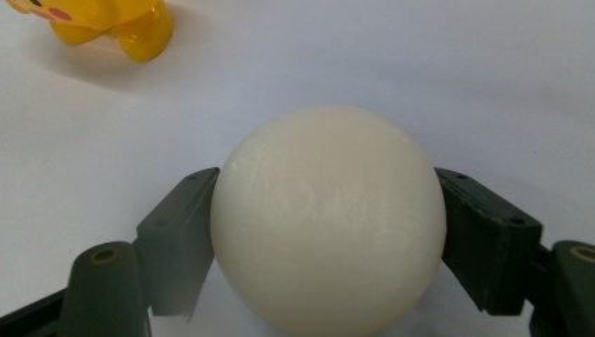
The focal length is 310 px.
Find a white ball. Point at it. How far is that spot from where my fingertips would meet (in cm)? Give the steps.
Where the fingertips would meet: at (321, 186), depth ~ 11.2 cm
White ball: at (329, 219), depth ~ 7.0 cm
Ahead = object depth - fingertip depth = 7.0 - 11.2 = -4.2 cm
Right of the fingertips ~ -0.2 cm
Down from the fingertips ~ 0.5 cm
Total distance = sqrt(ahead**2 + right**2 + down**2) = sqrt((-4.2)**2 + (-0.2)**2 + 0.5**2) = 4.2 cm
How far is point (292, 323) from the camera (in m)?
0.071
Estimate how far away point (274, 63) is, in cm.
17.8
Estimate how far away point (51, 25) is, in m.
0.206
